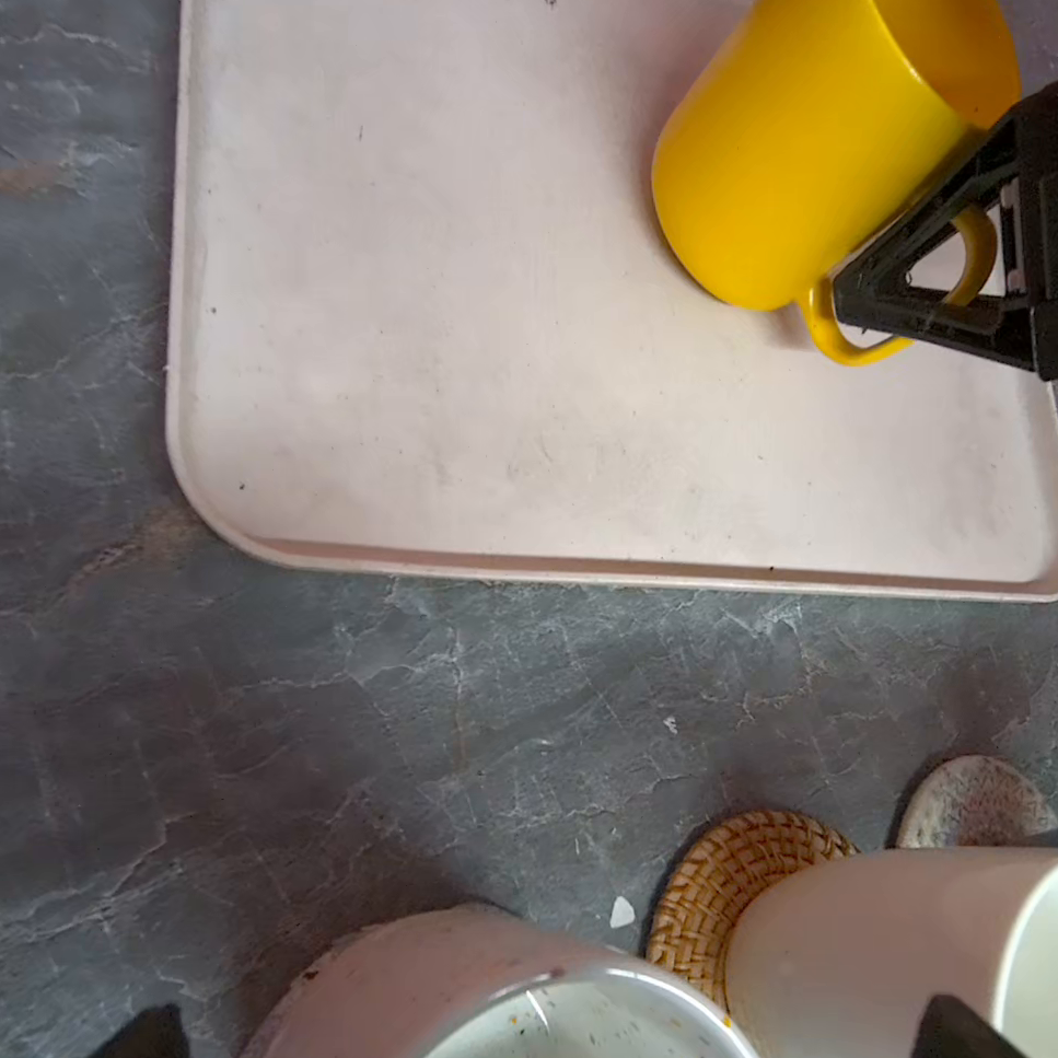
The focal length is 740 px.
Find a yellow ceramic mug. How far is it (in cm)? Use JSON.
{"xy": [860, 77], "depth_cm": 21.0}
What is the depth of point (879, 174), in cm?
22.9
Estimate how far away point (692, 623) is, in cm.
26.4
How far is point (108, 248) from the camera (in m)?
0.209
